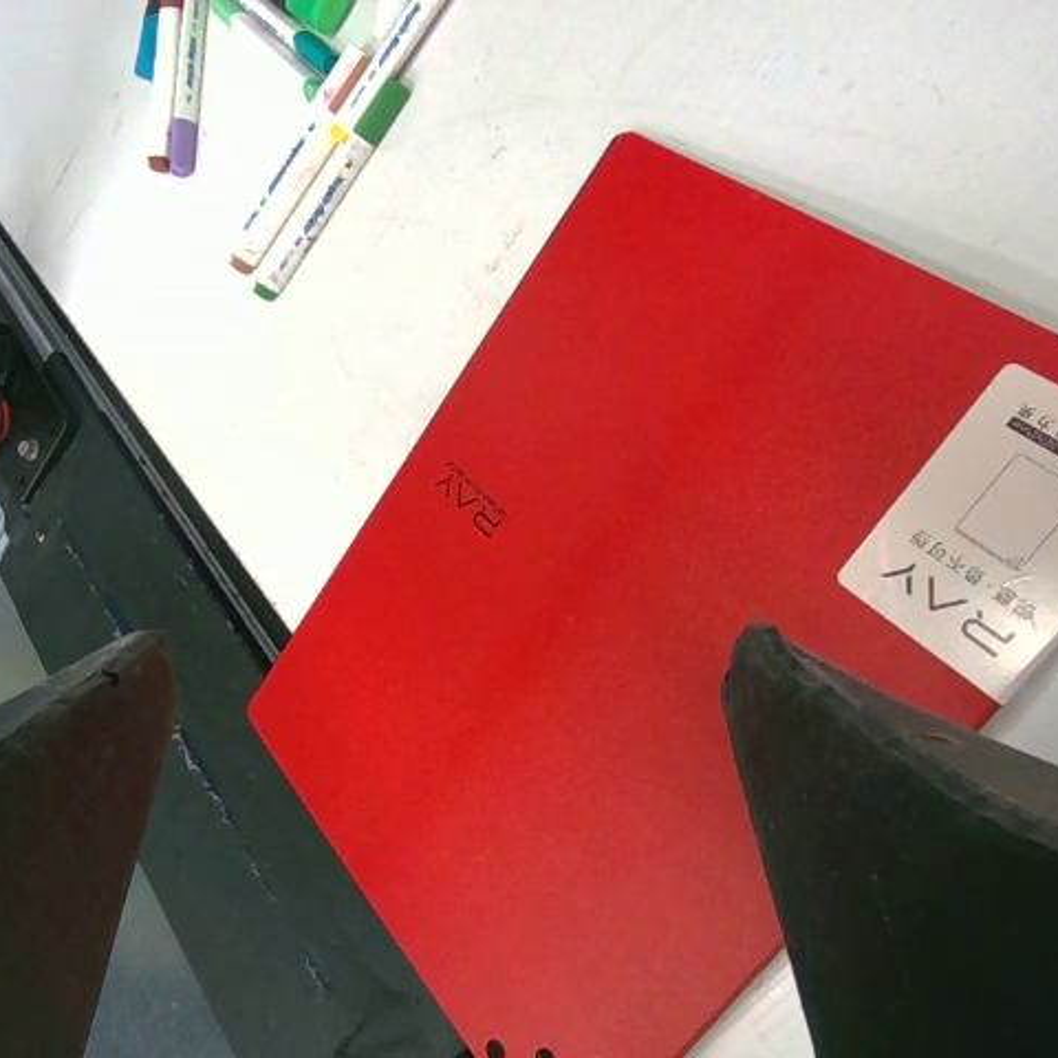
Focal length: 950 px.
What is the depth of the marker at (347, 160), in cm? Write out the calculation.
Actual size ≈ 12.3 cm
Endpoints: (259, 296), (399, 82)
Size in the image = √((399 - 259)² + (296 - 82)²) = 256 px
Distance = focal length × actual size / size in the image = 950 × 12.3 / 256 = 45.6 cm
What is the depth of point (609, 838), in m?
0.33
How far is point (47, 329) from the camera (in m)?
0.60
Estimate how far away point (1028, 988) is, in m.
0.07
